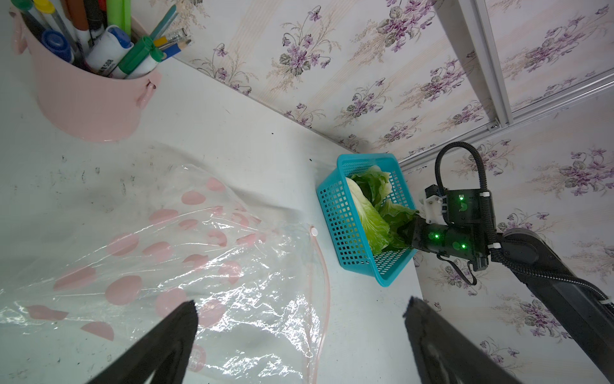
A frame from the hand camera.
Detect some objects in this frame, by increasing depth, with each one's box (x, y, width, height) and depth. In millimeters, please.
green marker: [109, 36, 46, 43]; 204 mm
green marker: [126, 48, 40, 31]; 209 mm
pink bucket: [12, 12, 149, 130]; 211 mm
blue pencil: [162, 39, 30, 21]; 213 mm
transparent plastic bag: [0, 165, 330, 218]; 255 mm
blue plastic basket: [317, 154, 99, 132]; 454 mm
green lettuce: [346, 178, 44, 77]; 484 mm
green lettuce: [351, 165, 41, 43]; 546 mm

